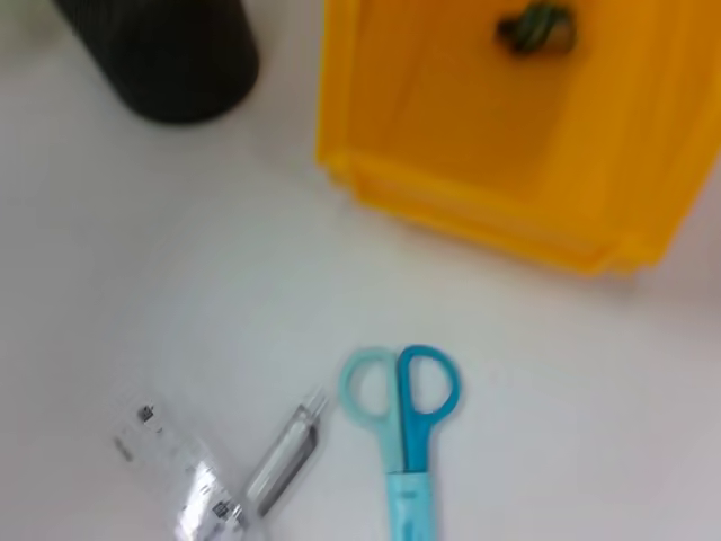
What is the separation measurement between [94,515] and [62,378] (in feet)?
0.21

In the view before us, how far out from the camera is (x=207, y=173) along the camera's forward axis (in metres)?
0.35

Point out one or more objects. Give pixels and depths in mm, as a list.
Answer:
- scissors (404,418): 294 mm
- bin (451,192): 269 mm
- pen holder (163,51): 302 mm

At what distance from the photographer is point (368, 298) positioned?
0.32 meters

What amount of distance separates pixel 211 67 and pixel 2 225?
0.432 ft

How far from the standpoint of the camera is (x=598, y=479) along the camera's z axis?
288 millimetres

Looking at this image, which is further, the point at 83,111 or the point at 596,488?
the point at 83,111

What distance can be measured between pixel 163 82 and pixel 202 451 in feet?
0.56

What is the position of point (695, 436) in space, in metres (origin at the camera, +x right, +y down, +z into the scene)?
(0.139, 0.070, 0.293)

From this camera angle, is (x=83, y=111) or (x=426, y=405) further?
(x=83, y=111)

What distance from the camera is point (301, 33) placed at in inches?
14.92

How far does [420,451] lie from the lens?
0.29 metres

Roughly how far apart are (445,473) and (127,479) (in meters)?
0.14

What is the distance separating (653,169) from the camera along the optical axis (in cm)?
29.1

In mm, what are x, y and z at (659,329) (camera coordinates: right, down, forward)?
(131, 26, 310)

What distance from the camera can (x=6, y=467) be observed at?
11.79 inches

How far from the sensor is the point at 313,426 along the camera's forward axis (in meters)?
0.30
